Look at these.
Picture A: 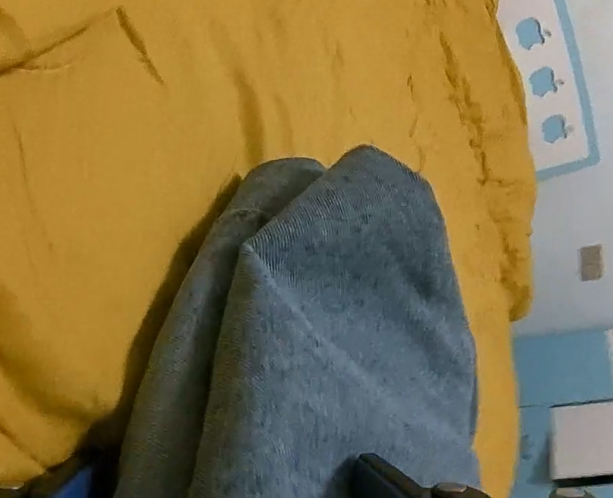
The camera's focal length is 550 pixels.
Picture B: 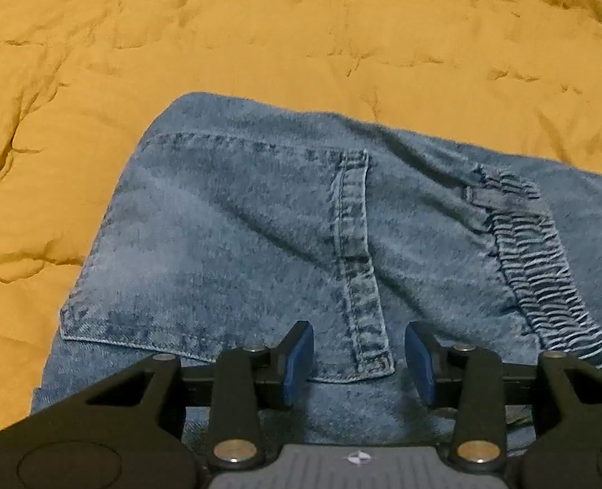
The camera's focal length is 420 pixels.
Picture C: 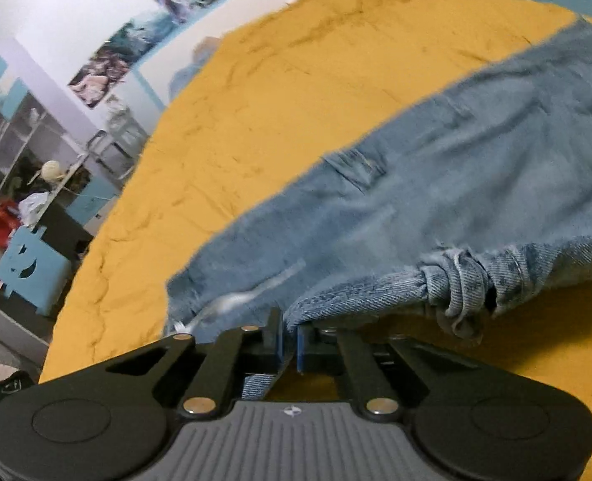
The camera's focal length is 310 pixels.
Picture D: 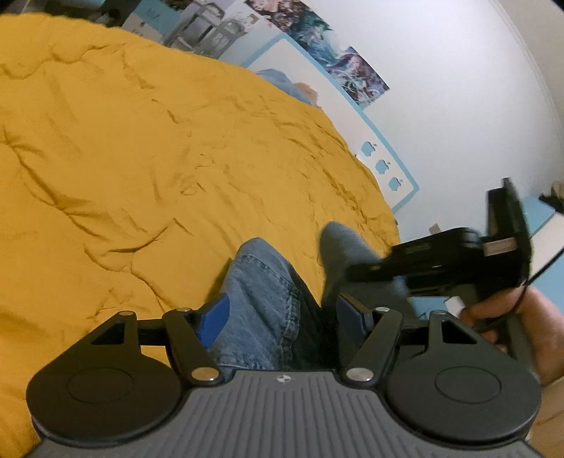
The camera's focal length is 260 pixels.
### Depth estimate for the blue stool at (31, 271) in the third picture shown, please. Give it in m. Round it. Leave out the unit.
1.4

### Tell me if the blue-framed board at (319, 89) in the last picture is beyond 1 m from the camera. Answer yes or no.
yes

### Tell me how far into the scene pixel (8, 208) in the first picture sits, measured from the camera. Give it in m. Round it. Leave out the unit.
0.1

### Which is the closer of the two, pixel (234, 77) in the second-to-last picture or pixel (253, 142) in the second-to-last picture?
pixel (253, 142) in the second-to-last picture

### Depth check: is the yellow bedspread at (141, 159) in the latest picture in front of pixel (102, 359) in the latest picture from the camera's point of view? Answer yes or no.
no

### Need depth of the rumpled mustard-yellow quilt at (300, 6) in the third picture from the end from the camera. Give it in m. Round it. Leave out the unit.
0.5

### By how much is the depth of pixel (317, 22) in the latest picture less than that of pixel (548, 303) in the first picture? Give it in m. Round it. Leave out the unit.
0.7

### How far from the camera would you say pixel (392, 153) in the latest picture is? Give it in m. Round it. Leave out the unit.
1.7

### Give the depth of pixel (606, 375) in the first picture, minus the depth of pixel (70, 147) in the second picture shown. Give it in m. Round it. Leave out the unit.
1.6

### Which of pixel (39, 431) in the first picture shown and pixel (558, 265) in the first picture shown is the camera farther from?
pixel (558, 265) in the first picture shown

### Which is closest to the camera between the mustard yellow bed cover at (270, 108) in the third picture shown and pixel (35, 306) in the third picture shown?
mustard yellow bed cover at (270, 108) in the third picture shown

